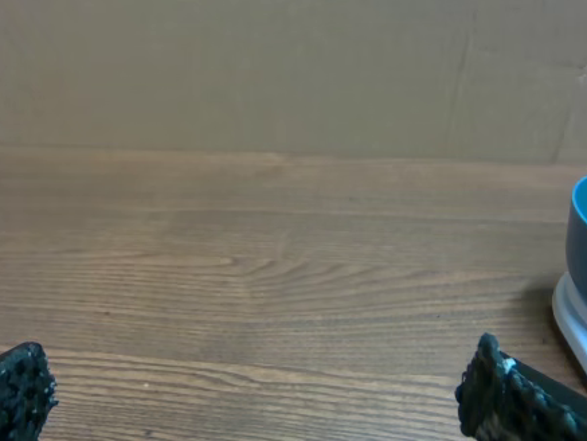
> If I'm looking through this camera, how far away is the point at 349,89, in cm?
57.9
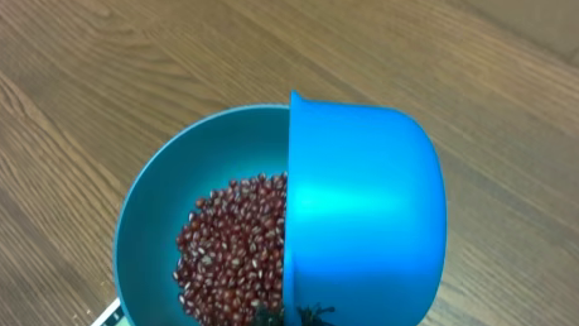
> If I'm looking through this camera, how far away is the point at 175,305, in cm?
26.1
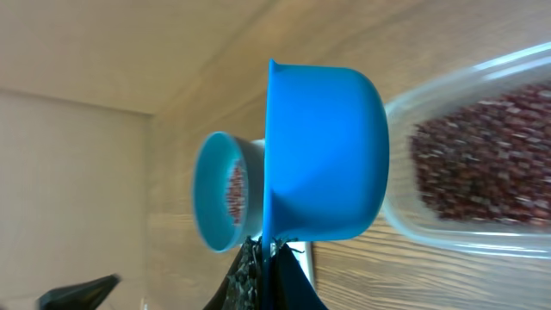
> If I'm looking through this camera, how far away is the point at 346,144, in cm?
9.5
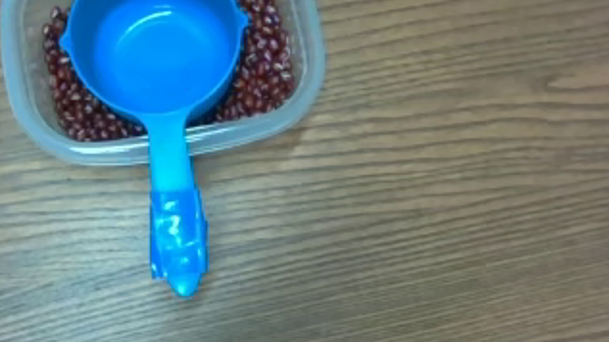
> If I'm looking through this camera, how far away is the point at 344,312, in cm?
38.1
